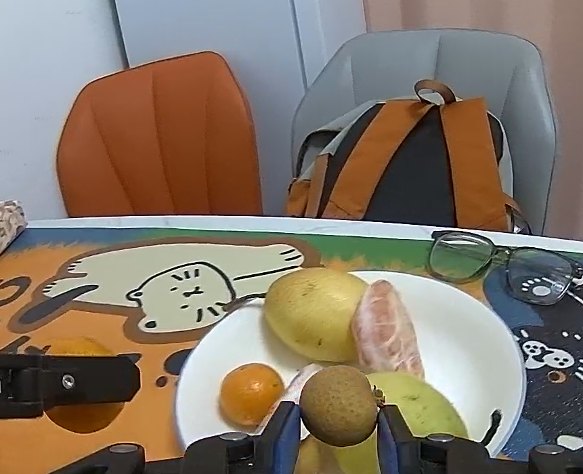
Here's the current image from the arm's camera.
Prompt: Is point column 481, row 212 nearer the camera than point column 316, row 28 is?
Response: Yes.

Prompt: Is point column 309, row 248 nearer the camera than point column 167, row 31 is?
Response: Yes.

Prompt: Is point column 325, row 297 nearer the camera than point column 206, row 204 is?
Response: Yes.

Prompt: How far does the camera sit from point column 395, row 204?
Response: 70.0 cm.

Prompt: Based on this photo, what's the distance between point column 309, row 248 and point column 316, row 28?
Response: 72.1 cm.

